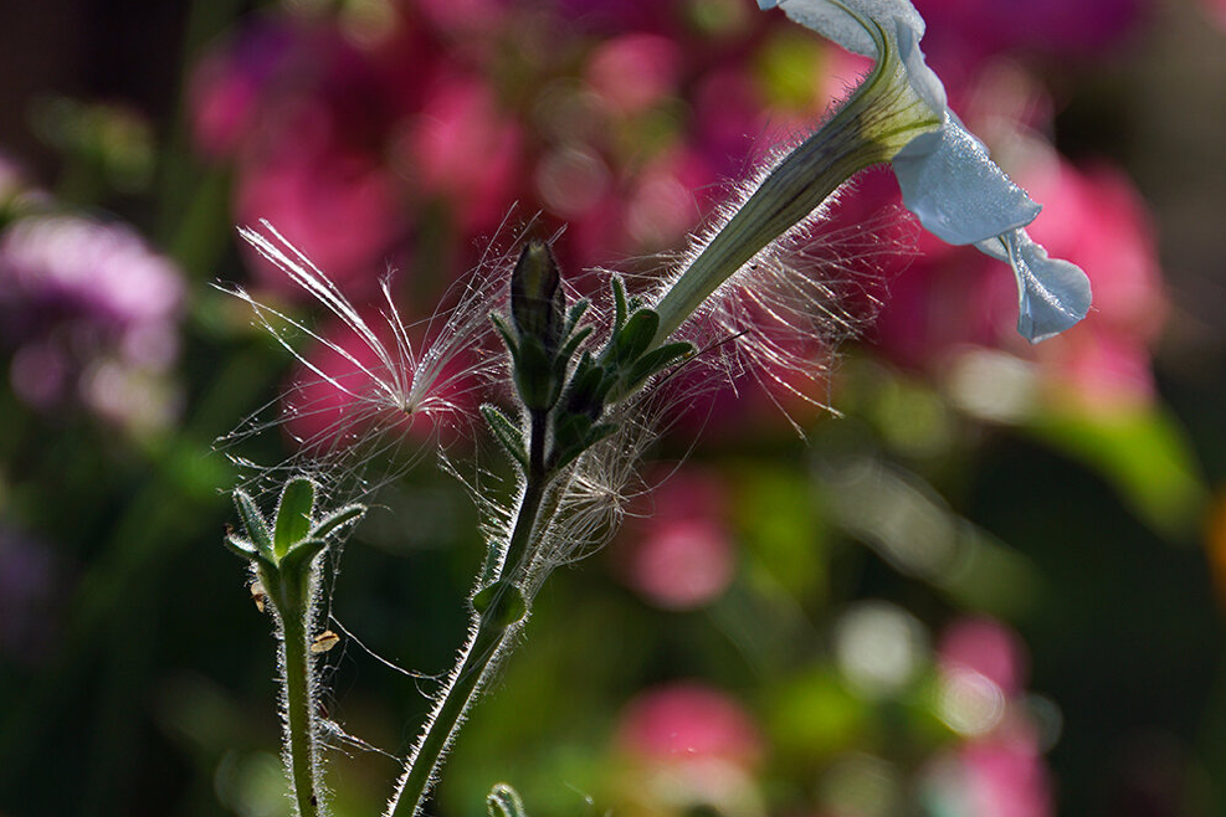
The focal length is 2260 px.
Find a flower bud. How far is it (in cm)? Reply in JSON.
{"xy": [538, 327], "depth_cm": 25.2}
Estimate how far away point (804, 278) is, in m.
0.31
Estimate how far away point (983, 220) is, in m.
0.25
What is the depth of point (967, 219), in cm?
25.0
